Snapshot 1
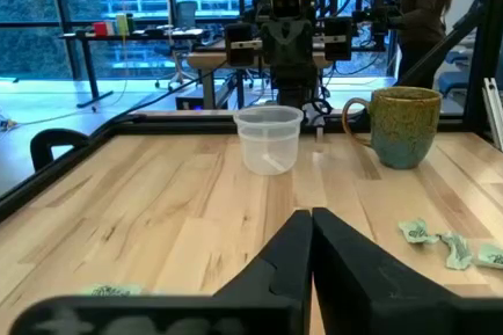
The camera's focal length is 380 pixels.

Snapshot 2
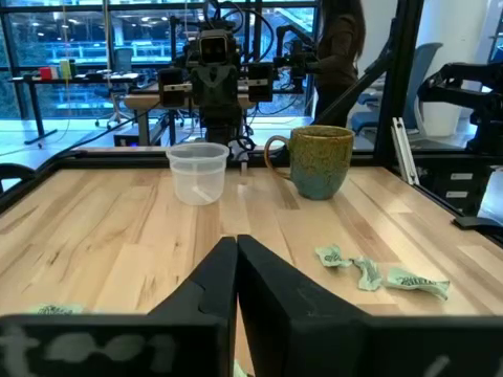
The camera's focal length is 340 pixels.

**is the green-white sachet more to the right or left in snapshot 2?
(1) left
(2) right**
2

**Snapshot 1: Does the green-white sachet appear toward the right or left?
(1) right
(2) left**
1

